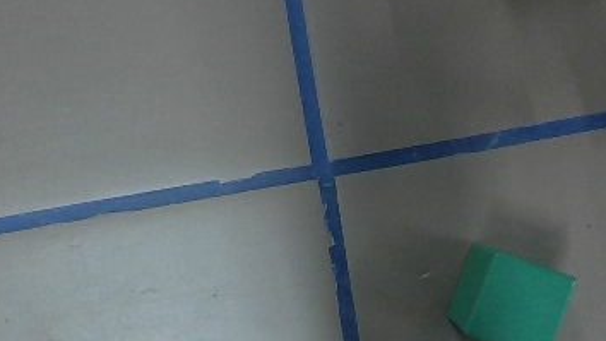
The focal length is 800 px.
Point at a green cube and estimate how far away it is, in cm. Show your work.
Position in the image: (510, 302)
Edges: (459, 285), (562, 319)
Size in pixels = √((562 - 459)² + (319 - 285)²) = 108 px
Physical size ≈ 6.1 cm
Depth = focal length · physical size / size in pixels = 800 · 6.1 / 108 = 45.2 cm
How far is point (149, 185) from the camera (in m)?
0.48
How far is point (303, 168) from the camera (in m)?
0.48
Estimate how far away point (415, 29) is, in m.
0.47
